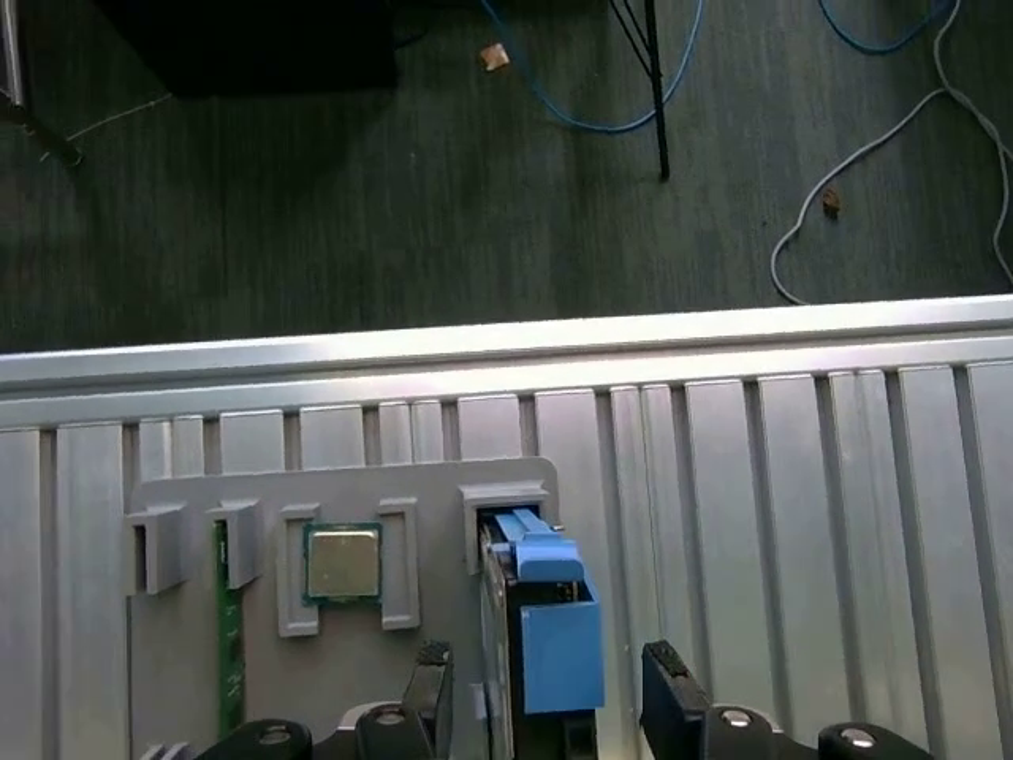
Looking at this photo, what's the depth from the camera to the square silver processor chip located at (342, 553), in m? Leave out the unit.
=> 0.287
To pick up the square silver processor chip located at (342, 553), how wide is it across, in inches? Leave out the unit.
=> 1.3
